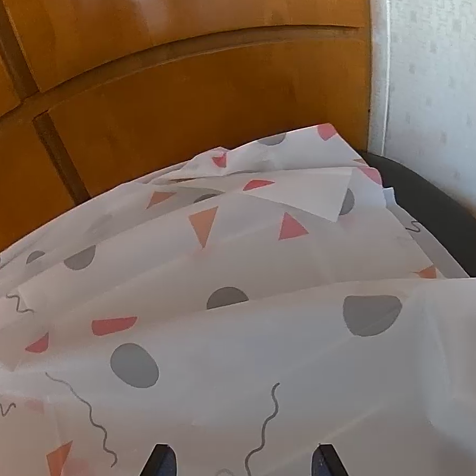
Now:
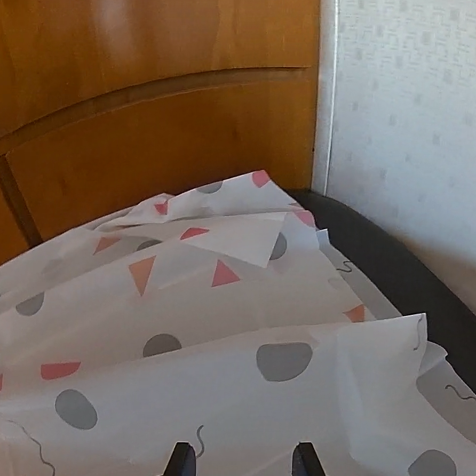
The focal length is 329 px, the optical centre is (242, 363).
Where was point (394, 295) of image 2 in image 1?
[462, 259]
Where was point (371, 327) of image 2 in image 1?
[452, 285]
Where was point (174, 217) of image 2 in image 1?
[233, 170]
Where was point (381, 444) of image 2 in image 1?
[464, 409]
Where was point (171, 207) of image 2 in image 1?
[229, 160]
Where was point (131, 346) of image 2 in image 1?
[192, 299]
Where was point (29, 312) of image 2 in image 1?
[78, 266]
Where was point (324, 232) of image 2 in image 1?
[390, 190]
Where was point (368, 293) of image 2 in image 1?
[438, 254]
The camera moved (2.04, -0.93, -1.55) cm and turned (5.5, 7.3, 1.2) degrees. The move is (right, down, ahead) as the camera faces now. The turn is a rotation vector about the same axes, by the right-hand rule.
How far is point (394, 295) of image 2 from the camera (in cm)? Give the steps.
In image 1: (462, 259)
Lens distortion: too large to triangulate
Depth by eye ~ 28.1 cm
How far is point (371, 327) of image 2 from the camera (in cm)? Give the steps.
In image 1: (452, 285)
Lens distortion: too large to triangulate
Depth by eye ~ 18.1 cm
